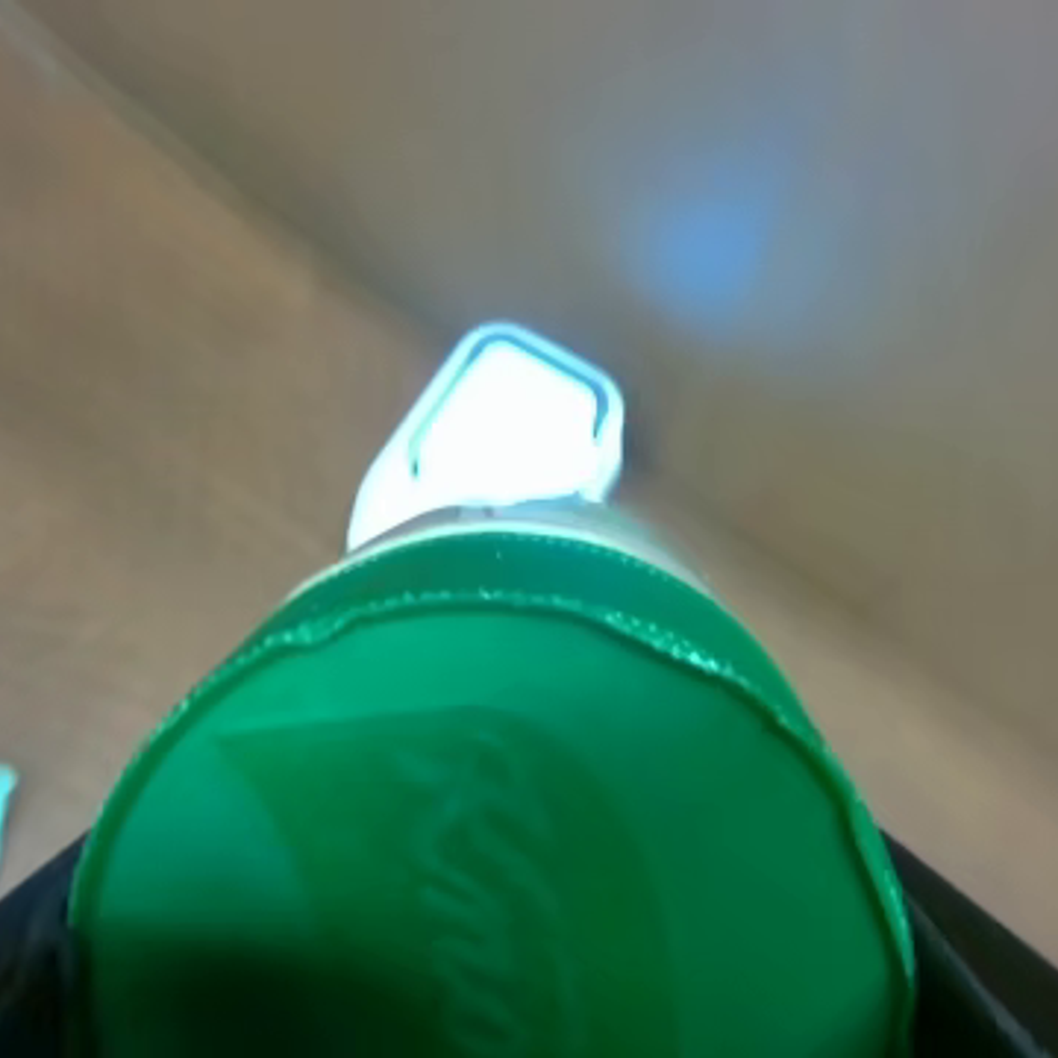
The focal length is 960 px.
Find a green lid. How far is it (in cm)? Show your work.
Location: (483, 833)
Opposite edges: (116, 790), (854, 795)
Size in the image = sqrt((854 - 116)^2 + (795 - 790)^2) = 738 px
True size: about 5.5 cm
Distance = focal length * true size / size in the image = 960 * 5.5 / 738 = 7.2 cm
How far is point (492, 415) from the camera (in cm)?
44.4
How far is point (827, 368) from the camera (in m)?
0.408
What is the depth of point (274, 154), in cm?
56.7
